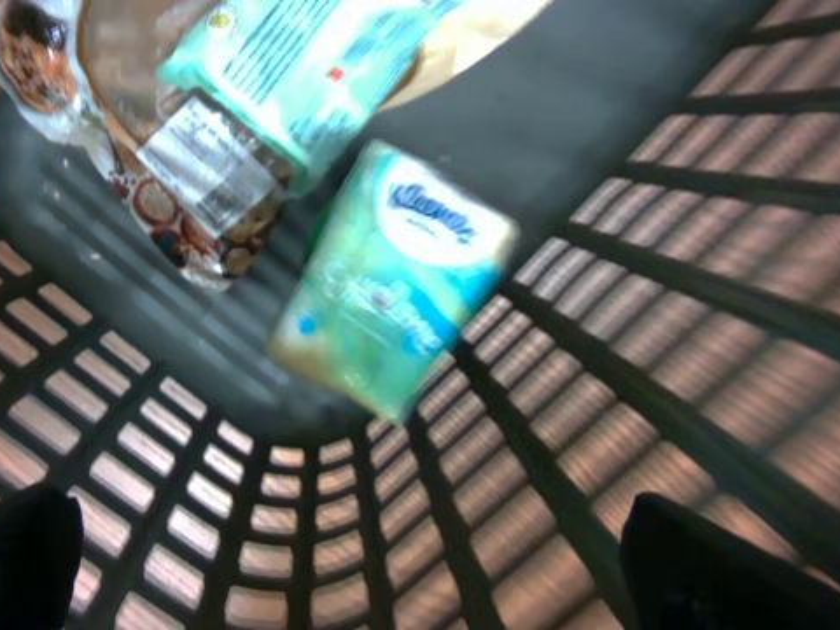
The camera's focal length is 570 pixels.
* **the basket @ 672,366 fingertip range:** 11.3 centimetres
